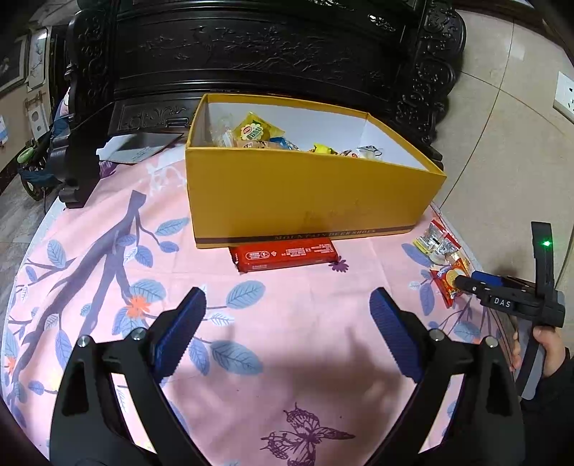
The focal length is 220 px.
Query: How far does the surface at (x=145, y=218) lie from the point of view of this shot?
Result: 23.9 centimetres
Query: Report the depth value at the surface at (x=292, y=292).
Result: 21.7 centimetres
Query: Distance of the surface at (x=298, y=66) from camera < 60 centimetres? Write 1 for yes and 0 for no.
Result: 1
